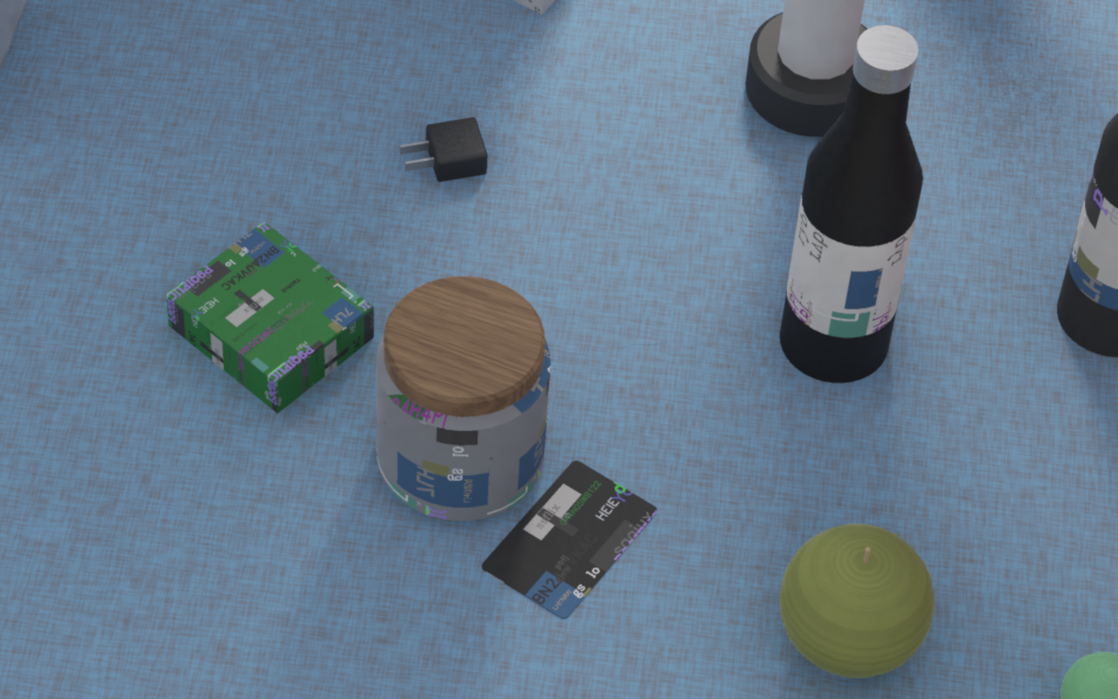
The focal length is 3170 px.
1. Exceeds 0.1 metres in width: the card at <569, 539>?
nope
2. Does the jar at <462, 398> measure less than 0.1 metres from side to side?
yep
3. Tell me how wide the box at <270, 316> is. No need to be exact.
around 0.1 metres
